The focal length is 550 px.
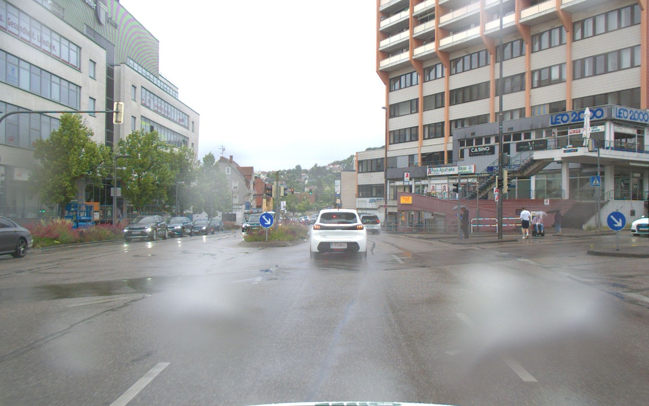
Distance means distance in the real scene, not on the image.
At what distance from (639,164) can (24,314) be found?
48.5 metres

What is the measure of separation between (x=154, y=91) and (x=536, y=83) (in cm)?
4802

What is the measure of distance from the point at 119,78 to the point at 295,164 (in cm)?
4899

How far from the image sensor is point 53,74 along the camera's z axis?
4645 centimetres

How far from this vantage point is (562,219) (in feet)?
123

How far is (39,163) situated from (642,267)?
4390 cm

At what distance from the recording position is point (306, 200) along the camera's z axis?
73.9 feet

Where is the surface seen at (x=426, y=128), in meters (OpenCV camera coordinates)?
(13.25, -9.24, 74.75)

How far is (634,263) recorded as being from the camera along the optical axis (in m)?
14.6

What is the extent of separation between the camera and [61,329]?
6.99m

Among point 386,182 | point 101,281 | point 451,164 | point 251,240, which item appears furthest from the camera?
point 386,182

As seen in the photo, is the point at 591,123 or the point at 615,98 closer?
the point at 591,123

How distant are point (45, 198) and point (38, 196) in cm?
79

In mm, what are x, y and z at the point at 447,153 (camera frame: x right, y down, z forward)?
(15139, -5623, 70351)

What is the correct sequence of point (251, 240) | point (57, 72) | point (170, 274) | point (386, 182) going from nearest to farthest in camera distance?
point (170, 274), point (251, 240), point (57, 72), point (386, 182)

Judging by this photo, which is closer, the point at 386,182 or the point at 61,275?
the point at 61,275

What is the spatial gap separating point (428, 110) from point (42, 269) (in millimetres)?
64582

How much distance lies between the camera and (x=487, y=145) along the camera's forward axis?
188 feet

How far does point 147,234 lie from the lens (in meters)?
34.9

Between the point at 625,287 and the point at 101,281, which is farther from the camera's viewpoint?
the point at 101,281

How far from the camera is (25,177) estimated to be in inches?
1668

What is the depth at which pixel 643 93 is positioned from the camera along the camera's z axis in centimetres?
4925

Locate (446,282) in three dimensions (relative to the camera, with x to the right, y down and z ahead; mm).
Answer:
(2363, 1589, 11091)
